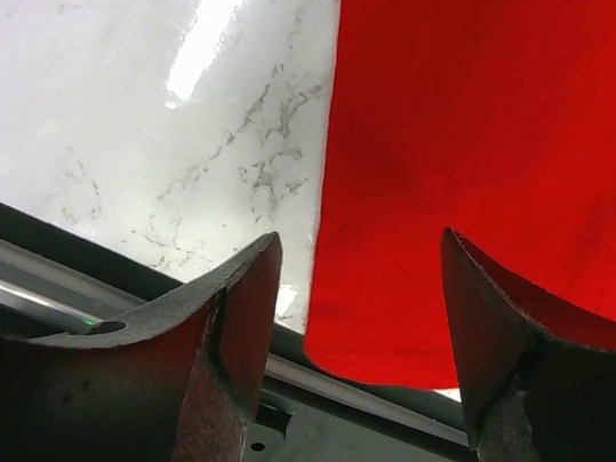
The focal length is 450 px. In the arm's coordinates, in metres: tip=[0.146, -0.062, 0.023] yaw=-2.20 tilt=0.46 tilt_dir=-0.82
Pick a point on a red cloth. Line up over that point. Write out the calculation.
Red cloth: pixel (528, 104)
Going straight down, the gripper lands at: (353, 219)
Error right in the image ≈ 0.058 m
Error up in the image ≈ 0.042 m
Image right, in the arm's axes = (cos(yaw), sin(yaw)) = (cos(-2.20), sin(-2.20)) = (-0.589, -0.808)
Image up, in the arm's axes = (-sin(yaw), cos(yaw)) = (0.808, -0.589)
Move = error right × image right + error up × image up = 0.058 × (-0.589, -0.808) + 0.042 × (0.808, -0.589) = (0.000, -0.072) m
New position = tip + move = (0.146, -0.062) + (0.000, -0.072) = (0.146, -0.134) m
Distance to move = √(0.000² + (-0.072)²) = 0.072 m
Already lined up (within 0.02 m)? 0.072 ≥ 0.02, so no
